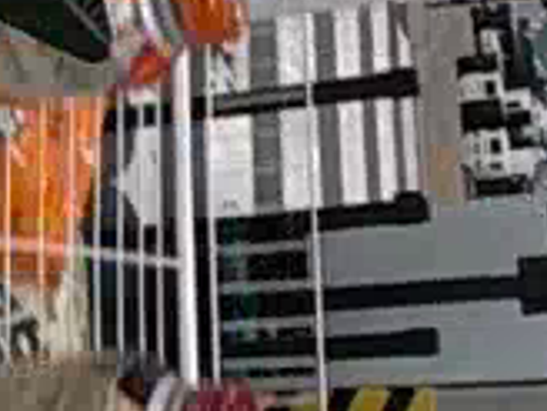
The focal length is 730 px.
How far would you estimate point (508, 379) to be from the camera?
2001mm

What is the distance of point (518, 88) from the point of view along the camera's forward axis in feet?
29.305

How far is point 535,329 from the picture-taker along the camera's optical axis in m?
2.013

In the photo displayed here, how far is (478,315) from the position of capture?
2085 mm

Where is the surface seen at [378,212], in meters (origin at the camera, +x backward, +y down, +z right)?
(-1.707, 0.016, 0.253)

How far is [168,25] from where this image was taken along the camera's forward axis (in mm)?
299

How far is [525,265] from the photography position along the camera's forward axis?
4.304 feet

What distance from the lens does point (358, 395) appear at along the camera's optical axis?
85.48 inches

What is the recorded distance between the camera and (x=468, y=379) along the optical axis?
2.046m

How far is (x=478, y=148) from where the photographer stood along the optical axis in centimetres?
904.9

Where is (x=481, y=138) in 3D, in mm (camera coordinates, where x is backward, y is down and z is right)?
(-9038, -861, 2679)

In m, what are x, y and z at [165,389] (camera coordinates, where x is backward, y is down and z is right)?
(-0.271, 0.067, -0.038)
